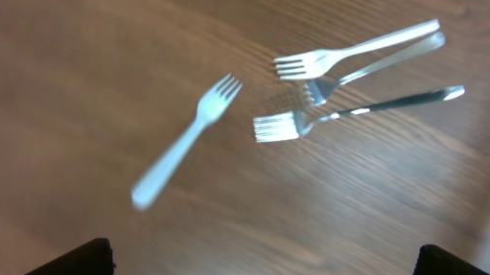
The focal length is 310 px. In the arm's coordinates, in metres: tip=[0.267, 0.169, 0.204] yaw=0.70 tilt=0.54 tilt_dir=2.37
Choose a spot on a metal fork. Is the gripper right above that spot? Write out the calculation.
Metal fork: at (285, 126)
Going straight down, the gripper lands at: (276, 197)
Offset right in the image ≈ 0.009 m
Offset up in the image ≈ 0.071 m
Image right, in the arm's axes = (cos(yaw), sin(yaw)) = (cos(0.70), sin(0.70)) = (0.765, 0.644)
Image up, in the arm's axes = (-sin(yaw), cos(yaw)) = (-0.644, 0.765)
Move = offset right * image right + offset up * image up = 0.009 * (0.765, 0.644) + 0.071 * (-0.644, 0.765) = (-0.039, 0.060) m
Goal = tip + move = (0.267, 0.169) + (-0.039, 0.060) = (0.228, 0.229) m
Length of the move = sqrt((-0.039)^2 + 0.060^2) = 0.072 m
Lined up (within 0.02 m)? 0.072 >= 0.02, so no
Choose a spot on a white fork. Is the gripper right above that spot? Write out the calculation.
White fork: at (217, 100)
Going straight down, the gripper lands at: (276, 197)
Offset right in the image ≈ -0.060 m
Offset up in the image ≈ 0.096 m
Image right, in the arm's axes = (cos(yaw), sin(yaw)) = (cos(0.70), sin(0.70)) = (0.765, 0.644)
Image up, in the arm's axes = (-sin(yaw), cos(yaw)) = (-0.644, 0.765)
Move = offset right * image right + offset up * image up = -0.060 * (0.765, 0.644) + 0.096 * (-0.644, 0.765) = (-0.108, 0.035) m
Goal = tip + move = (0.267, 0.169) + (-0.108, 0.035) = (0.159, 0.204) m
Length of the move = sqrt((-0.108)^2 + 0.035^2) = 0.114 m
Lined up (within 0.02 m)? 0.114 >= 0.02, so no
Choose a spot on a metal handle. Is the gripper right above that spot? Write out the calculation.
Metal handle: at (431, 43)
Going straight down, the gripper lands at: (276, 197)
Offset right in the image ≈ 0.153 m
Offset up in the image ≈ 0.154 m
Image right, in the arm's axes = (cos(yaw), sin(yaw)) = (cos(0.70), sin(0.70)) = (0.765, 0.644)
Image up, in the arm's axes = (-sin(yaw), cos(yaw)) = (-0.644, 0.765)
Move = offset right * image right + offset up * image up = 0.153 * (0.765, 0.644) + 0.154 * (-0.644, 0.765) = (0.018, 0.216) m
Goal = tip + move = (0.267, 0.169) + (0.018, 0.216) = (0.285, 0.385) m
Length of the move = sqrt(0.018^2 + 0.216^2) = 0.217 m
Lined up (within 0.02 m)? 0.217 >= 0.02, so no
